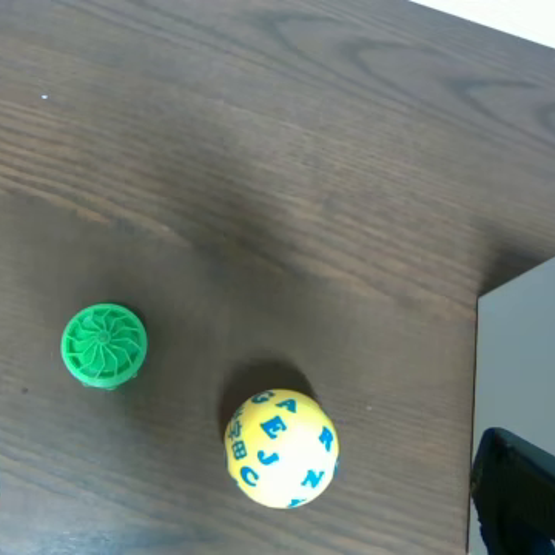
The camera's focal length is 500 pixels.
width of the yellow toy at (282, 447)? About 6.1 cm across.
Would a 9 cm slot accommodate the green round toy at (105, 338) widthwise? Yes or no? yes
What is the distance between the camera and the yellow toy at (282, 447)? Depth: 26.4 cm.
